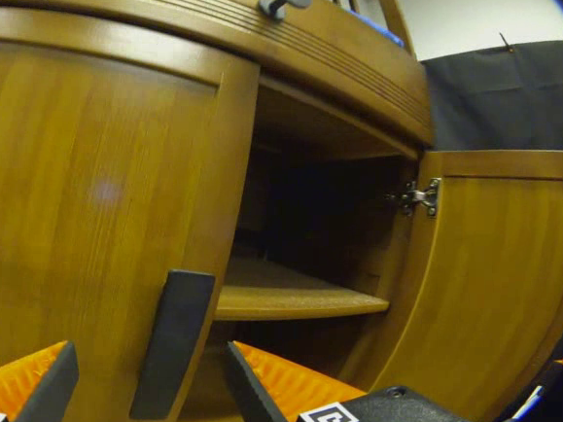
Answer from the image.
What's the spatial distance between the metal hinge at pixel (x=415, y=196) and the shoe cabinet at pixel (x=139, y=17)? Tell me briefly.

Approximately 361 mm.

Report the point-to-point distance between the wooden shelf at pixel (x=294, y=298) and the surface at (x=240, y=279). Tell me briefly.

Approximately 84 mm.

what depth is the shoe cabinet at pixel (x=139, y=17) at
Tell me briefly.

Roughly 166 mm.

